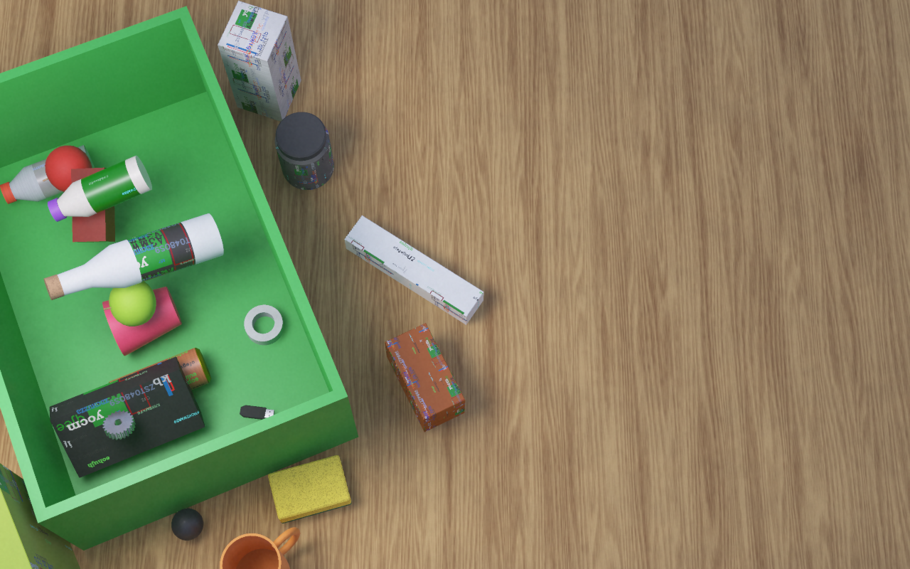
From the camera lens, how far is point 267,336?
194.0 cm

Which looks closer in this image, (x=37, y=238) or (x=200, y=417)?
(x=200, y=417)

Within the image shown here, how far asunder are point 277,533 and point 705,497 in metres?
0.587

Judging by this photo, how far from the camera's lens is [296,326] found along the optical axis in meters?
1.966

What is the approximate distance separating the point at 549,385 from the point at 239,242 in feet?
1.626

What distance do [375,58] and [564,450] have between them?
0.669 meters

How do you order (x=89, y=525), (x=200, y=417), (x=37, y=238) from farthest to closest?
(x=37, y=238) > (x=200, y=417) > (x=89, y=525)

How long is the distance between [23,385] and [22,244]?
27.2cm

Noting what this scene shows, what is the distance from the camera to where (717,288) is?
199.1 cm

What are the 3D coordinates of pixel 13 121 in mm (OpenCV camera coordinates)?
(-624, -231, 1946)

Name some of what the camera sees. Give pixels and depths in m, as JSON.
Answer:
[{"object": "box", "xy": [138, 395], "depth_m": 1.835}, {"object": "bottle", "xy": [102, 190], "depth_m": 1.848}]

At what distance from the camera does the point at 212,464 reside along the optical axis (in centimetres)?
173.4

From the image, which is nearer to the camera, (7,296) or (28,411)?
(28,411)

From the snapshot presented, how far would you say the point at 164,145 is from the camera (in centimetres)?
205.9

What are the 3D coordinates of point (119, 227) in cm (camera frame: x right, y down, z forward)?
(-49.1, -8.3, 201.4)

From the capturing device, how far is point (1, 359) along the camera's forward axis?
1748 millimetres

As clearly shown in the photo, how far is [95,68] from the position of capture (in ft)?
6.272

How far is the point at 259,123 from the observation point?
2075mm
